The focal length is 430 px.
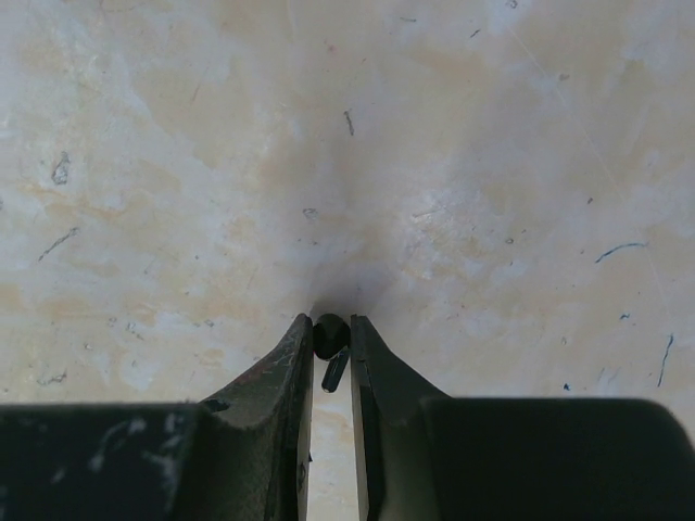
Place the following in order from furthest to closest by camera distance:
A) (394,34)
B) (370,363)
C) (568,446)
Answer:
(394,34), (370,363), (568,446)

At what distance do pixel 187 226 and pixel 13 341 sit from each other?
81 millimetres

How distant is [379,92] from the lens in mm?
126

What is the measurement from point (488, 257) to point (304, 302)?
6.6 centimetres

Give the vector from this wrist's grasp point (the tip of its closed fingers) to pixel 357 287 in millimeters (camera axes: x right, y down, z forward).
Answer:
(7, -12, 0)

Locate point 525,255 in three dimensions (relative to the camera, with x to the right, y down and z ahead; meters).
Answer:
(0.062, -0.003, 0.147)

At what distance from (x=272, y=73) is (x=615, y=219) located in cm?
12.2

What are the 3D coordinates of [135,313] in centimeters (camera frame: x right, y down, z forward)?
(-7.5, 1.7, 15.1)

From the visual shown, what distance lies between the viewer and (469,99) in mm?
128

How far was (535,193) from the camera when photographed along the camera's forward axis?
0.456ft

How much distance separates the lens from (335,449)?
0.177 metres

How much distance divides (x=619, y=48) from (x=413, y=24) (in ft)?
0.202

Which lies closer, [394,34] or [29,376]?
[394,34]

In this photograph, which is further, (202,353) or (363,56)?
(202,353)

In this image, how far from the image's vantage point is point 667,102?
130 millimetres

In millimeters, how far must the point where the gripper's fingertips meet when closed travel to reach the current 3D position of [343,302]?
7

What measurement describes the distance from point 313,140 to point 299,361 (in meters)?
0.068

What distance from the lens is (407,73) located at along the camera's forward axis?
124mm

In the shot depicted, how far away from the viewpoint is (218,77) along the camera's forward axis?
12.3 cm

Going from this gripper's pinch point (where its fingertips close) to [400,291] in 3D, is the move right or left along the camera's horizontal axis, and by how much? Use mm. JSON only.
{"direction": "right", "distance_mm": 22}

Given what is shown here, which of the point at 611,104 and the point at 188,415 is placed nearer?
the point at 188,415

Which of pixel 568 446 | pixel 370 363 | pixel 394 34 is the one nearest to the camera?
pixel 568 446

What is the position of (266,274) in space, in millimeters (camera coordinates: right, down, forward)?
(-28, 3, 146)

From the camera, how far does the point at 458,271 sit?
0.487ft

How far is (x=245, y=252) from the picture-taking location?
143 mm

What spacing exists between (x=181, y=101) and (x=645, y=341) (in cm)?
18.5

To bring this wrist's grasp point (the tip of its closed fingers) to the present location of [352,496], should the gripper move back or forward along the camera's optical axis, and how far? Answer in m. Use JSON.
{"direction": "forward", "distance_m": 0.039}
